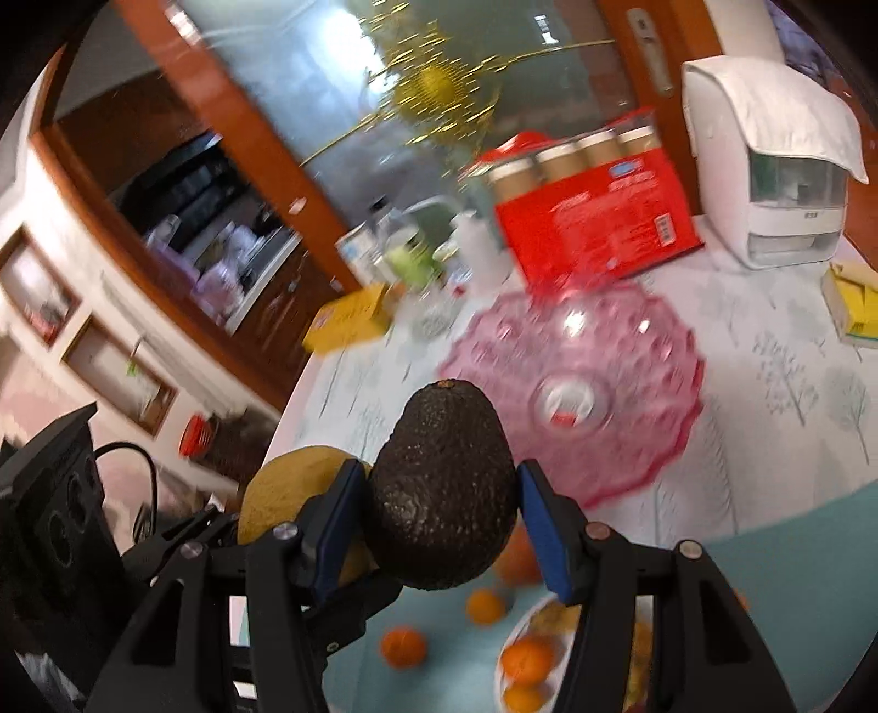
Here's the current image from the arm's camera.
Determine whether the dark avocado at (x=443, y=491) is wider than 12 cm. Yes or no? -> no
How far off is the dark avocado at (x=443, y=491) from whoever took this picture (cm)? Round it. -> Depth: 10 cm.
